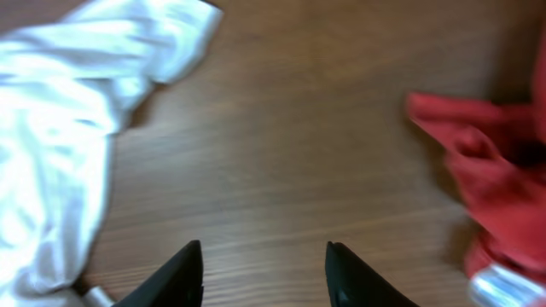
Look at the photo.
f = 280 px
Is the gripper more to the left than the white cloth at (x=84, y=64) is? Answer yes or no. -> no
Is the red garment at (x=490, y=135) within a radius of 0.3 metres around the gripper fingertips? Answer yes or no. -> yes
Estimate the vertical offset, in the end effector's frame, from the end-effector axis to the white cloth. [metres] -> up by 0.041
How much further along its pointing direction must the tool tip go to reach the level of the white cloth in metres? Leave out the unit. -> 0.182
